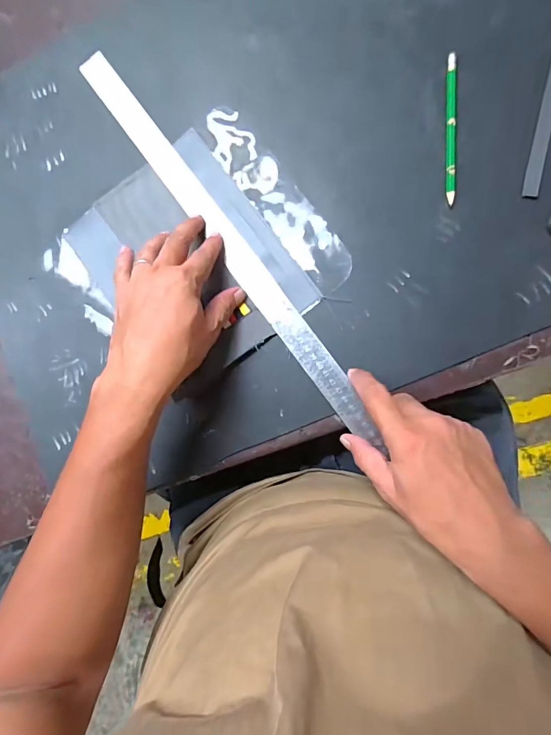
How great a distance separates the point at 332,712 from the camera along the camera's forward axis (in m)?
0.20

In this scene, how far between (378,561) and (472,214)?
0.31 m

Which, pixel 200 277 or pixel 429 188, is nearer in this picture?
pixel 200 277

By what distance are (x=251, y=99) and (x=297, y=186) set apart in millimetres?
100

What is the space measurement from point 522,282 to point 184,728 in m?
0.41

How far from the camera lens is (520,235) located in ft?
1.16

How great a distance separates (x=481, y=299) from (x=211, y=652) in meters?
0.35

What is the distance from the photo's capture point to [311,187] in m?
0.38

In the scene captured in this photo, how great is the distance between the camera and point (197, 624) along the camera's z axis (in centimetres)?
28.2

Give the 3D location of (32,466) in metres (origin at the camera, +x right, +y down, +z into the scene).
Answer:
(-0.254, 0.103, 0.410)

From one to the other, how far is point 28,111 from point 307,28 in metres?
0.30

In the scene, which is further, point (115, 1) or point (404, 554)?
point (115, 1)

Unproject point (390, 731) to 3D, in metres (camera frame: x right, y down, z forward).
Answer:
(0.059, 0.186, 0.201)

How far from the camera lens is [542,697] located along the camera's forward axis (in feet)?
0.71

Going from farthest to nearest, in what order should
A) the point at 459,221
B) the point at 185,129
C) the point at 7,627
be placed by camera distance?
the point at 185,129
the point at 459,221
the point at 7,627

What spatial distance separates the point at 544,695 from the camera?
217mm

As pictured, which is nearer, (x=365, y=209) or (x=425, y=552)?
(x=425, y=552)

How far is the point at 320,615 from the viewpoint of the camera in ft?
0.80

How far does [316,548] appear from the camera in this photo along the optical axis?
10.99 inches

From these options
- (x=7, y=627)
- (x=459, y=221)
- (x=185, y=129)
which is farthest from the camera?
(x=185, y=129)

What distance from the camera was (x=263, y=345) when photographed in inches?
14.90

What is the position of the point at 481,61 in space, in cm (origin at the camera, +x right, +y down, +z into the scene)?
(19.1, -28.3, 36.4)

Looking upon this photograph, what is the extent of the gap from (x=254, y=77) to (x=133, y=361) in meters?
0.31
